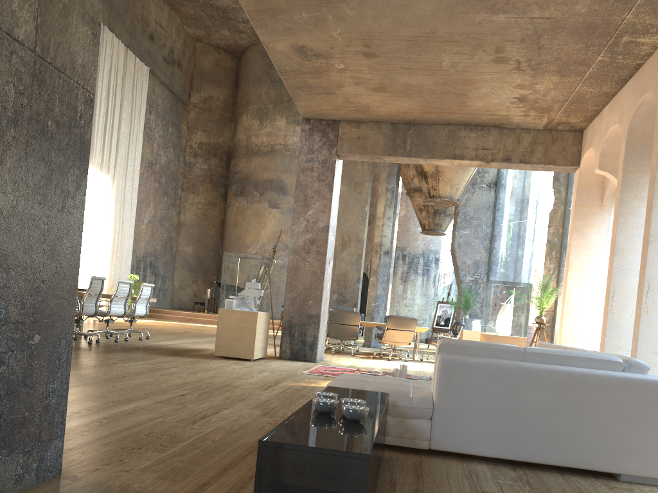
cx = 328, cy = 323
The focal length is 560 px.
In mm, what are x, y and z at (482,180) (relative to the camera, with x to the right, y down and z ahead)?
(4042, -3736, 14832)

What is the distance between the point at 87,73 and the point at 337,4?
4.01 m

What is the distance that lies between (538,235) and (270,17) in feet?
108

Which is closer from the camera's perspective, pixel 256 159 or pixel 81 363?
pixel 81 363

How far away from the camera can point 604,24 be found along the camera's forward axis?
547 cm

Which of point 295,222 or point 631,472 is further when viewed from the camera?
point 295,222

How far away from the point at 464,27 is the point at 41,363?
5385 mm

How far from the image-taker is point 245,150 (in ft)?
76.7

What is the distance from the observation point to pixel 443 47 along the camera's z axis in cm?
624

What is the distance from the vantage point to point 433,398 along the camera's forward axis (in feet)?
11.3

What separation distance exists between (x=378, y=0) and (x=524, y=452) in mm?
4457

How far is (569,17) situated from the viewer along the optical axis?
5.40m

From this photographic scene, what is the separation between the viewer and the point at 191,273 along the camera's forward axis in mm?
23957

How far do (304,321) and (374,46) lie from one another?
4149mm

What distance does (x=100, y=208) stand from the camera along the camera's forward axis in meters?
17.5

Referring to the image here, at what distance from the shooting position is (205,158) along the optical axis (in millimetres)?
23956

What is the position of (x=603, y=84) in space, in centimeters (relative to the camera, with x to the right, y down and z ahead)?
(329, -286, 676)

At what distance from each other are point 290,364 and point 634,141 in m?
5.19

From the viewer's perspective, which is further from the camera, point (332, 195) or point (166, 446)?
point (332, 195)

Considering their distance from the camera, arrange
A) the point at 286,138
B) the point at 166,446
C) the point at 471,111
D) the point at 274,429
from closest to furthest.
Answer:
the point at 274,429, the point at 166,446, the point at 471,111, the point at 286,138

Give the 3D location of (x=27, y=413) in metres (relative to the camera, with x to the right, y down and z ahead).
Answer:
(-1.17, 0.35, 2.19)

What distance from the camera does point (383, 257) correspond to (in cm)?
1490

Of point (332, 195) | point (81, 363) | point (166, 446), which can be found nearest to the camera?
point (166, 446)
